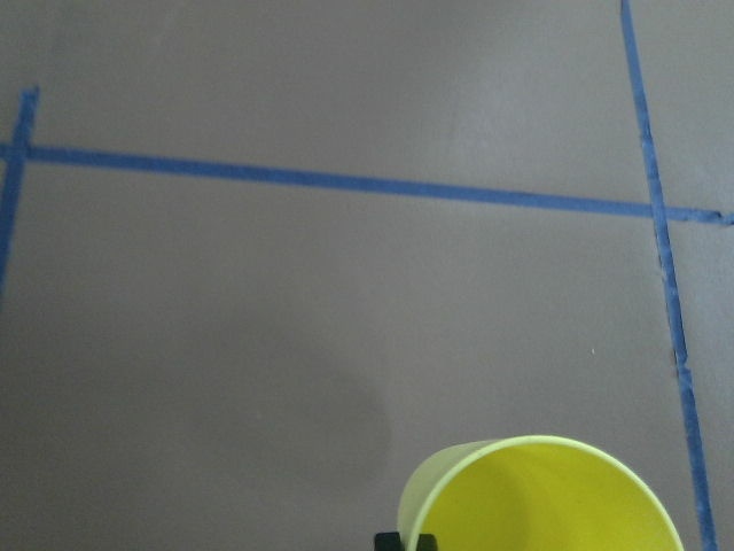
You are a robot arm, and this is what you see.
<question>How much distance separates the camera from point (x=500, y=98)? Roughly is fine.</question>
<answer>Approx. 36 centimetres</answer>
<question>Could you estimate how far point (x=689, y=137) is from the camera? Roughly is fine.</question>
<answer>Approx. 38 centimetres</answer>
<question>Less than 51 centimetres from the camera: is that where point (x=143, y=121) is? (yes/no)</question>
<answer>Yes</answer>
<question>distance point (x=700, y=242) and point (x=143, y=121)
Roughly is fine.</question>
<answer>Approx. 37 centimetres</answer>
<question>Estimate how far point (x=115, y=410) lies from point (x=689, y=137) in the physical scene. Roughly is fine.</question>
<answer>Approx. 41 centimetres</answer>
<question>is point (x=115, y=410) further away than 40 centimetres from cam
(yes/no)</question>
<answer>No</answer>
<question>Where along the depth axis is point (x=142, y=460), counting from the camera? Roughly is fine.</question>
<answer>Approx. 26 centimetres</answer>
